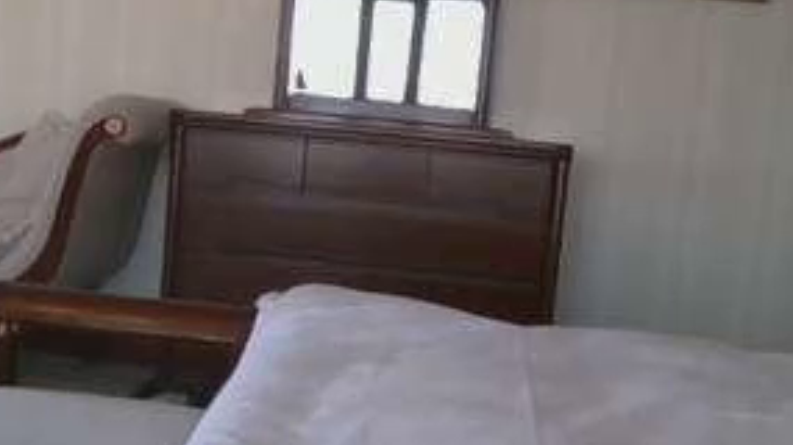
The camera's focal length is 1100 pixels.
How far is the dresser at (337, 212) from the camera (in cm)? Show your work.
Real span ≈ 109.6 cm
Edge pixels: (170, 201), (559, 227)
Apparent span = √((559 − 170)² + (227 − 201)²) = 390 px
Distance = focal length × real span ÷ apparent span = 1100 × 109.6 ÷ 390 = 309.1 cm
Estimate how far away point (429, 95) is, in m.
3.490
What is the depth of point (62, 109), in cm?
359.2
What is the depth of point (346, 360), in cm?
126.0
